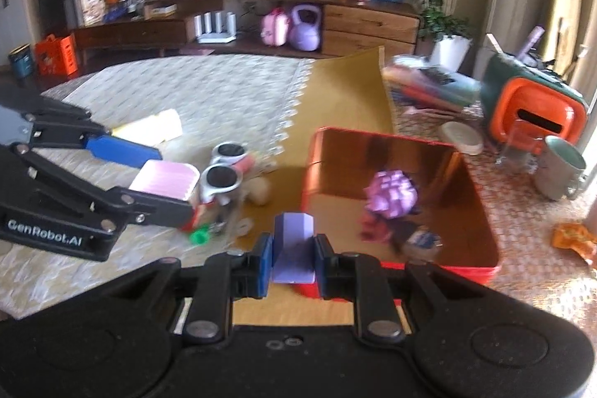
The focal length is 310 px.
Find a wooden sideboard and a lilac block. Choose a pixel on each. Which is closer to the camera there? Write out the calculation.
Wooden sideboard: at (368, 26), depth ~ 147.2 cm
Lilac block: at (294, 250), depth ~ 13.6 cm
Depths: 13.6 < 147.2
Answer: lilac block
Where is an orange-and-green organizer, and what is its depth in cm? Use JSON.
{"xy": [537, 109], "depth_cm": 37.6}
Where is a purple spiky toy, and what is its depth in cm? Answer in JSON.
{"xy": [391, 194], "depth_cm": 29.4}
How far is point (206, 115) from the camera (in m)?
0.488
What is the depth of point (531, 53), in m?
0.402
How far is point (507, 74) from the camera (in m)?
0.389
